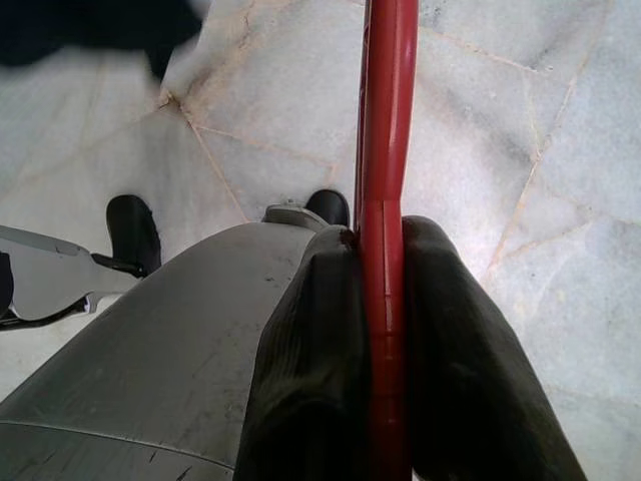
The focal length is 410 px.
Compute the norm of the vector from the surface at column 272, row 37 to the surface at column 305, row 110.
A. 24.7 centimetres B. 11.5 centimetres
B.

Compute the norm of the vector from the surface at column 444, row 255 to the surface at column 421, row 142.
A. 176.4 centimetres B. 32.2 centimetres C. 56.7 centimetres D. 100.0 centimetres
C.

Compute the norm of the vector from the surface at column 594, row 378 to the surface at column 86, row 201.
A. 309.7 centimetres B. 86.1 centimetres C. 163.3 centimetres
B.

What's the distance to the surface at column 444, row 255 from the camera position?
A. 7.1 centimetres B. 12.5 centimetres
A.

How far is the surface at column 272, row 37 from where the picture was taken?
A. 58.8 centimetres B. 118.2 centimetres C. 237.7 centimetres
A.

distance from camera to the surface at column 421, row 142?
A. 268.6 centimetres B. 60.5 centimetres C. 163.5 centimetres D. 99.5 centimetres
B.

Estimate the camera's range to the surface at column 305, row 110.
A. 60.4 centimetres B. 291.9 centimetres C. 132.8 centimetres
A.

